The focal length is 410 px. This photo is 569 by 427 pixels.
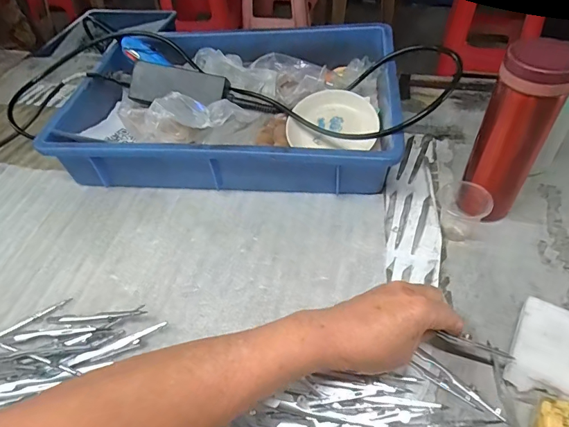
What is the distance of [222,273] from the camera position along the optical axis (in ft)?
1.447

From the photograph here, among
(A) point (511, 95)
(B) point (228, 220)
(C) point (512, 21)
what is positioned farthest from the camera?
(C) point (512, 21)

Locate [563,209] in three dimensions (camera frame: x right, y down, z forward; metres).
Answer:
(0.314, -0.004, 0.464)

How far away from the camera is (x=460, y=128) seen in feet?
1.853

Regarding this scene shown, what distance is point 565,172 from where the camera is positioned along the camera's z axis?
0.498 meters

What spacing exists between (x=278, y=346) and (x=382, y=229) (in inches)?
9.24

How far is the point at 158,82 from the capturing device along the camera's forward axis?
0.556m

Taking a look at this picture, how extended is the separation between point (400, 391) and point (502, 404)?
8.1 centimetres

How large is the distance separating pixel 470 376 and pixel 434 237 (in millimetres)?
147

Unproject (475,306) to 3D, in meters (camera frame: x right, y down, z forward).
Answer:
(0.185, 0.089, 0.398)

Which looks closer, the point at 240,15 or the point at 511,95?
the point at 511,95

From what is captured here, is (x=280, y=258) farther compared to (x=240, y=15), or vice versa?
(x=240, y=15)

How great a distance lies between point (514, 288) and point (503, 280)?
1.2 centimetres

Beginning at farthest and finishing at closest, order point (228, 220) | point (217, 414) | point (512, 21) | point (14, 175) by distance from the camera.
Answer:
1. point (512, 21)
2. point (14, 175)
3. point (228, 220)
4. point (217, 414)

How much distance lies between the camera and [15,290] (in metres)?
0.440

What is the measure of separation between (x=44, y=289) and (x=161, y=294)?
128mm

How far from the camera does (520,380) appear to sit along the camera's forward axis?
335 millimetres

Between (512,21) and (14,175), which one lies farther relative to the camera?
(512,21)

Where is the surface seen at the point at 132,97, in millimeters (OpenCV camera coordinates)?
(-202, -153, 546)

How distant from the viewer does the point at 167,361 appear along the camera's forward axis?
250mm

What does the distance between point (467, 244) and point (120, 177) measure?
418 mm

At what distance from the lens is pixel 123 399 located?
0.226 metres

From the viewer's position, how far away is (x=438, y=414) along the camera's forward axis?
1.088ft
